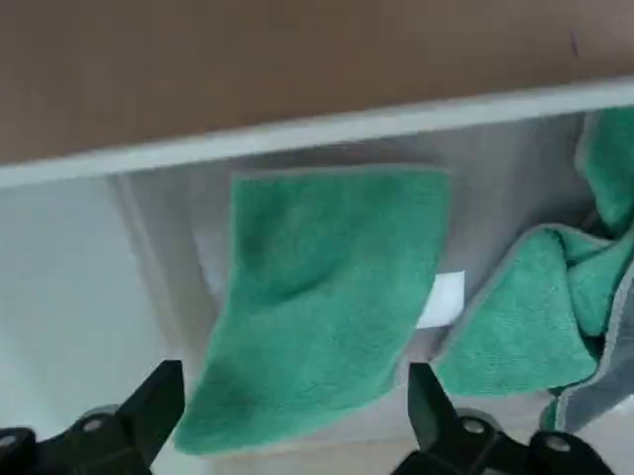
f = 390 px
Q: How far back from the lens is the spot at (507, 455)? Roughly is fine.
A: about 4 in
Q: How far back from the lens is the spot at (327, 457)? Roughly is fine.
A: about 11 in
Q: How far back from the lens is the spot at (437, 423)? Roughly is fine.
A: about 4 in
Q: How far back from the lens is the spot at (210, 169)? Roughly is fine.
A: about 7 in
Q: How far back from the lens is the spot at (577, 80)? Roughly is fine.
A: about 7 in
